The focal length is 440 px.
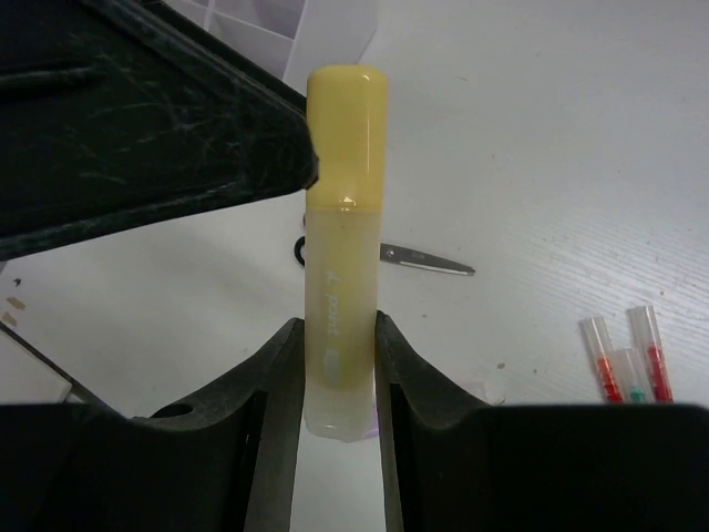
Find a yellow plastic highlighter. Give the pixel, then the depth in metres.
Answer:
(346, 211), 0.129 metres

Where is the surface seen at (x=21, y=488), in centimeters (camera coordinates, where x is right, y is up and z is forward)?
(-2.3, -1.5, 3.0)

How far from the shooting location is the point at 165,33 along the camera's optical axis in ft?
0.22

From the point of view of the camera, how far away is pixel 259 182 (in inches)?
3.04

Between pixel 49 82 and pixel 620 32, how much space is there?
43.4 cm

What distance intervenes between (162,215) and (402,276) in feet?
1.00

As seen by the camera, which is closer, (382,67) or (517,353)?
(517,353)

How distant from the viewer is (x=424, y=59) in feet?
1.33

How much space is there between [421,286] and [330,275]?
0.784 feet

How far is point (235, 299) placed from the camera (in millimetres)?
409

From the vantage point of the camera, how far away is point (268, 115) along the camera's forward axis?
74mm

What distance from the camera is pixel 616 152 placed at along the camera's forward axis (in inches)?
13.50

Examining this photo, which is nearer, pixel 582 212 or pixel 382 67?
pixel 582 212

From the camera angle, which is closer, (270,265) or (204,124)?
(204,124)

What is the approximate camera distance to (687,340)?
30.3 cm

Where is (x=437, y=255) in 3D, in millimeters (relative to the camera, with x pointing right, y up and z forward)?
(67, 11, 365)

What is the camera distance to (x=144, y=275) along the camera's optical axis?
1.454 ft

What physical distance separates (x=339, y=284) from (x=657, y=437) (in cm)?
10.5
